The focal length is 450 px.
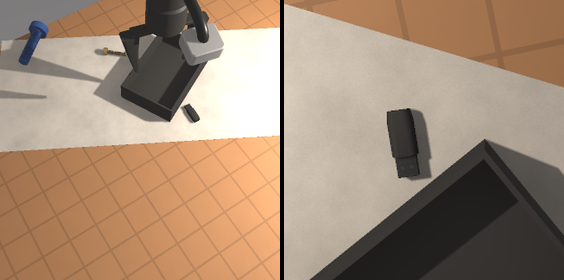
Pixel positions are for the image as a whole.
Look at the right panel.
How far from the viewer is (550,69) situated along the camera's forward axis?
249 mm

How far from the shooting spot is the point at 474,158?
0.221m

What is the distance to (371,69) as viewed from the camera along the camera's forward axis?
10.32 inches

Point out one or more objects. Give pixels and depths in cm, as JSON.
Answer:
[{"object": "USB stick", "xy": [403, 142], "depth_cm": 25.5}]

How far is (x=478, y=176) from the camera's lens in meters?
0.259

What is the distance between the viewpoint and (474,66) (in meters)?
0.254

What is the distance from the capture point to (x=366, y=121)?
0.267 m

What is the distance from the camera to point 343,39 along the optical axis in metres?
0.262
